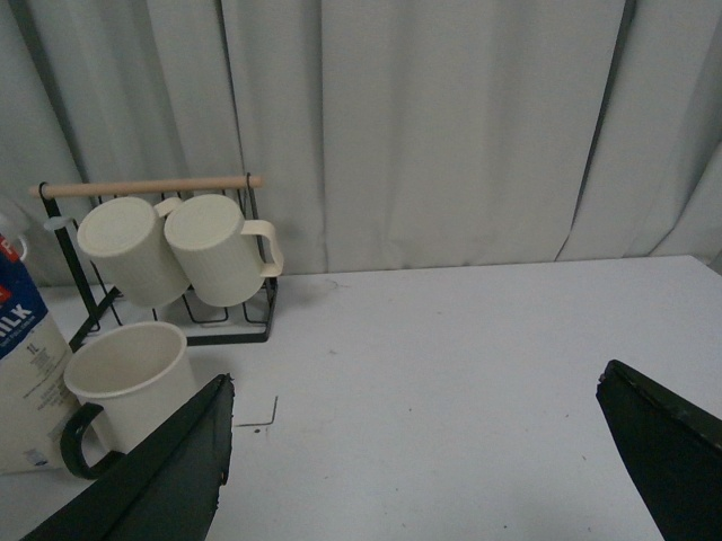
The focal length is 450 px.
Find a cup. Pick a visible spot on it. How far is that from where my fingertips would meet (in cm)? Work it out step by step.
Where the fingertips would meet: pixel (397, 376), depth: about 10.0 cm
Cup: pixel (209, 236), depth: about 42.4 cm
Forward = object depth - fingertip depth = 42.4 - 10.0 = 32.4 cm
Right of the fingertips: about -15.2 cm
Down from the fingertips: about -6.0 cm
Distance = sqrt(forward^2 + right^2 + down^2) = sqrt(32.4^2 + (-15.2)^2 + (-6.0)^2) = 36.3 cm
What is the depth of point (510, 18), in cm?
46.5
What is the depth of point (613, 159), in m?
0.553
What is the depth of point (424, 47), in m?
0.476
